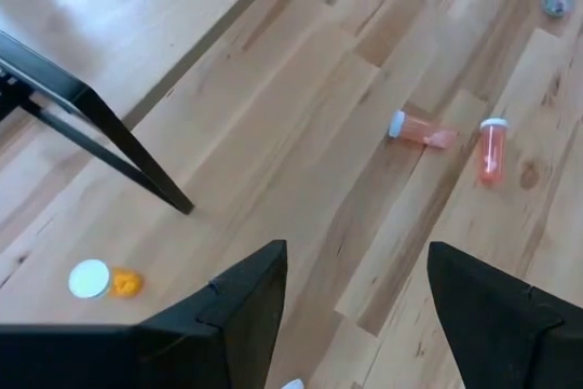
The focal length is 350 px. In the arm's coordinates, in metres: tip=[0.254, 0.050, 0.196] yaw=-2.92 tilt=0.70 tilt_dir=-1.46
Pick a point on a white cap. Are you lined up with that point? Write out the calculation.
White cap: pixel (89, 277)
Going straight down, the gripper lands at: (322, 301)
Offset right in the picture ≈ -0.165 m
Offset up in the picture ≈ 0.012 m
Picture right, in the arm's axes = (cos(yaw), sin(yaw)) = (cos(-2.92), sin(-2.92)) = (-0.976, -0.220)
Picture up, in the arm's axes = (-sin(yaw), cos(yaw)) = (0.220, -0.976)
Move = offset right × picture right + offset up × picture up = -0.165 × (-0.976, -0.220) + 0.012 × (0.220, -0.976) = (0.164, 0.025) m
Target = tip + move = (0.254, 0.050) + (0.164, 0.025) = (0.418, 0.075) m
Distance to move = √(0.164² + 0.025²) = 0.166 m
Lined up (within 0.02 m)? 0.166 ≥ 0.02, so no
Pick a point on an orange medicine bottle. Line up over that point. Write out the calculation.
Orange medicine bottle: pixel (495, 125)
Going straight down, the gripper lands at: (322, 301)
Offset right in the picture ≈ 0.174 m
Offset up in the picture ≈ 0.172 m
Picture right, in the arm's axes = (cos(yaw), sin(yaw)) = (cos(-2.92), sin(-2.92)) = (-0.976, -0.220)
Picture up, in the arm's axes = (-sin(yaw), cos(yaw)) = (0.220, -0.976)
Move = offset right × picture right + offset up × picture up = 0.174 × (-0.976, -0.220) + 0.172 × (0.220, -0.976) = (-0.132, -0.206) m
Target = tip + move = (0.254, 0.050) + (-0.132, -0.206) = (0.122, -0.156) m
Distance to move = √((-0.132)² + (-0.206)²) = 0.245 m
Lined up before the move (within 0.02 m)? 0.245 ≥ 0.02, so no
